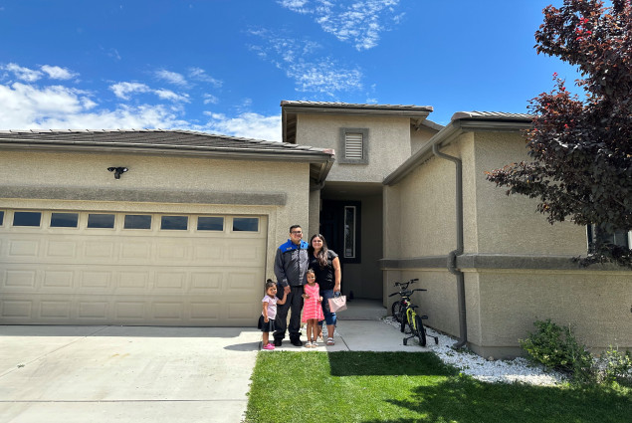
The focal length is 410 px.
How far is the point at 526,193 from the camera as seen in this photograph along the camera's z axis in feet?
16.3

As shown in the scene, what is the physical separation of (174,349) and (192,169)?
3.46 m

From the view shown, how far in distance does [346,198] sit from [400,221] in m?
3.16

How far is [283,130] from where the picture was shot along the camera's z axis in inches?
498

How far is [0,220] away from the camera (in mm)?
7801

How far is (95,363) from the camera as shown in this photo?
5.25 metres

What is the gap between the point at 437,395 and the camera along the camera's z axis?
14.5 ft

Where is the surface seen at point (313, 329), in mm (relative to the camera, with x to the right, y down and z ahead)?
(-48, 1890, 6504)

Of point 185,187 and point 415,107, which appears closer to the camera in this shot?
point 185,187

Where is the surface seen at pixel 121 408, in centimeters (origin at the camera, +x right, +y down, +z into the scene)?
(-187, 189, 392)

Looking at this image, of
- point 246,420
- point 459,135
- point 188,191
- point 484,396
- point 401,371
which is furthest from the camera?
point 188,191

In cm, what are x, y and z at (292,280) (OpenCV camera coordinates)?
(-38, 110, 653)

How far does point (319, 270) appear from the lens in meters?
6.57

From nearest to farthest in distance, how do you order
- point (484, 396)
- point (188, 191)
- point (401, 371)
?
point (484, 396) < point (401, 371) < point (188, 191)

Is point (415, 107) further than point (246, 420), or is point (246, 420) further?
point (415, 107)

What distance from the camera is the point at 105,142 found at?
7.63m

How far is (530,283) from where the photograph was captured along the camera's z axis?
596 centimetres

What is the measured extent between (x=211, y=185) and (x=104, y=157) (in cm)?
212

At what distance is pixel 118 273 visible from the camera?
776 cm

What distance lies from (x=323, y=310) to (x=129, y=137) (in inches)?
203

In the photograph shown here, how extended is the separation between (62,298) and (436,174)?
7398 millimetres

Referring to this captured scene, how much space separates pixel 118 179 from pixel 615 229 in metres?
7.80
